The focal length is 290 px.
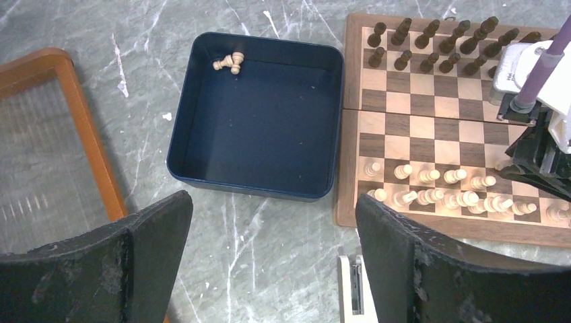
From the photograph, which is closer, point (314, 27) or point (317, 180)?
point (317, 180)

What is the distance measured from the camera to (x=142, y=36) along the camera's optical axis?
41.6 cm

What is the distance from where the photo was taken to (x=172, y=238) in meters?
0.123

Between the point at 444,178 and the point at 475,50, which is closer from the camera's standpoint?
the point at 444,178

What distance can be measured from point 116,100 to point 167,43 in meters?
0.108

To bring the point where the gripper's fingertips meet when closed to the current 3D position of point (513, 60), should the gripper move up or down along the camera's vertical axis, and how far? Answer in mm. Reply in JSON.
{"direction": "up", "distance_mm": 90}

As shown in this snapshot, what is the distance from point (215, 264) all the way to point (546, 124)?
34.8 centimetres

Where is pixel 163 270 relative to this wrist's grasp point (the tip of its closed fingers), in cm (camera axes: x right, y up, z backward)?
(-4.2, -2.5, 3.4)

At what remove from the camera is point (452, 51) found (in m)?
0.383

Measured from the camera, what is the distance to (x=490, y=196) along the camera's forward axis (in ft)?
1.119

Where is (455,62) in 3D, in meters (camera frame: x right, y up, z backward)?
(0.212, 0.125, -0.357)

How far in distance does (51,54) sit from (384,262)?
18.22 inches

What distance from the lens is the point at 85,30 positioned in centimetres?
41.9

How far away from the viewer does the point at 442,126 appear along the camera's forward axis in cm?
35.9

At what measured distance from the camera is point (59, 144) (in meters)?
0.377

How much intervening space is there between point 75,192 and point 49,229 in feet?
0.171

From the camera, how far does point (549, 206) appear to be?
13.29 inches

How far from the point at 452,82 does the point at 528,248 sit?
0.225 m

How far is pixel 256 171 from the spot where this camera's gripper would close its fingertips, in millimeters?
224

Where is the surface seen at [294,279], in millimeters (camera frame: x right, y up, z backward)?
(12, -138, -345)

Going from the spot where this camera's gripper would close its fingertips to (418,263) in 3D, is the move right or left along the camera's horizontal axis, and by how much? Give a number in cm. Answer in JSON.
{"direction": "right", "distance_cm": 4.2}

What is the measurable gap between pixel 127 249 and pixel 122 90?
1.241 ft

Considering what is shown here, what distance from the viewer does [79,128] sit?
0.362m

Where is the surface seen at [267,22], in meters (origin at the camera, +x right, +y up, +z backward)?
(-0.025, 0.205, -0.421)

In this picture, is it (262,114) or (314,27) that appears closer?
(262,114)
